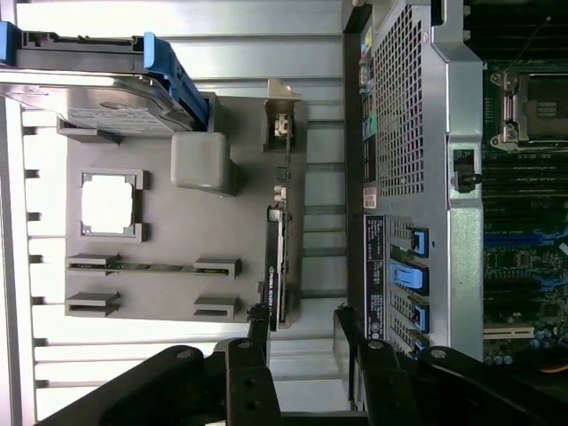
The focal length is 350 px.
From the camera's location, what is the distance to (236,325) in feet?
1.085

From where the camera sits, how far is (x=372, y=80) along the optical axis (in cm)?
27.6

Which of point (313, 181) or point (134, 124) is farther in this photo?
point (313, 181)

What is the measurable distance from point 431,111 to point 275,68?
7.49 inches

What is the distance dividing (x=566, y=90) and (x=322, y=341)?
31.6cm

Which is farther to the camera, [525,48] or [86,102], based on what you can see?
[525,48]

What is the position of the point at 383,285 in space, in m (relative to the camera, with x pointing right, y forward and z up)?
(0.091, 0.315, -0.062)

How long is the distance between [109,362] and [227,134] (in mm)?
245

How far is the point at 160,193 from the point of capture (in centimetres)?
32.0

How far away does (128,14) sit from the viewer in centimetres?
32.1

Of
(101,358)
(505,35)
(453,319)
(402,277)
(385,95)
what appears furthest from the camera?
(101,358)

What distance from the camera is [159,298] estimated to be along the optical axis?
32.2 centimetres

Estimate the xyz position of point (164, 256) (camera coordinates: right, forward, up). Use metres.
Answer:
(-0.109, 0.321, -0.037)

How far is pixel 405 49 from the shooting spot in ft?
0.681

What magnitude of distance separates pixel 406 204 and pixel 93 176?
25.9 cm

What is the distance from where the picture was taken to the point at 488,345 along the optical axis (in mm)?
313

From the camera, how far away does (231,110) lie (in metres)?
0.319

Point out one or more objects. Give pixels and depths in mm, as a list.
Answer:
- gpu (279,240): 248 mm
- grey block (202,160): 181 mm
